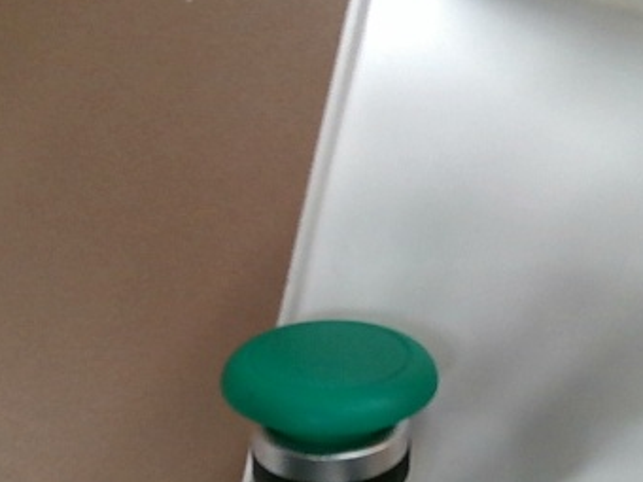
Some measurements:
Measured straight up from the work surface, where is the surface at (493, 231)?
4.8 centimetres
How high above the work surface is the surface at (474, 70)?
5.5 centimetres
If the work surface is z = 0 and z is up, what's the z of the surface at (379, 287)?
5.2 centimetres
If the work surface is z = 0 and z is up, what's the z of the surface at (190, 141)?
0.0 centimetres
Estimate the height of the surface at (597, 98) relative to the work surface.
5.0 centimetres
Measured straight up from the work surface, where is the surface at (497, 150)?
4.9 centimetres
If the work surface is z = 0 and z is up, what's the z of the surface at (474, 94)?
5.3 centimetres
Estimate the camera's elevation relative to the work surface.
23.1 centimetres
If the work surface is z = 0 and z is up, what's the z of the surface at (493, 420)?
5.0 centimetres
